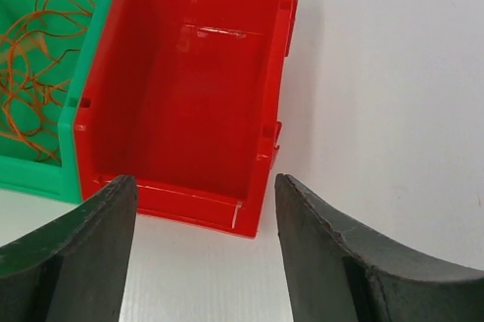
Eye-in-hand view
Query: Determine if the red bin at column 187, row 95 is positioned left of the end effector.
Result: Yes.
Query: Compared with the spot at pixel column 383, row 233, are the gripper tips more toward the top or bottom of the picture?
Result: Top.
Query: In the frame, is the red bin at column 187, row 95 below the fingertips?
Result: No.
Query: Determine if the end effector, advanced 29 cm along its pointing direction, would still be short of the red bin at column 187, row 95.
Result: No.
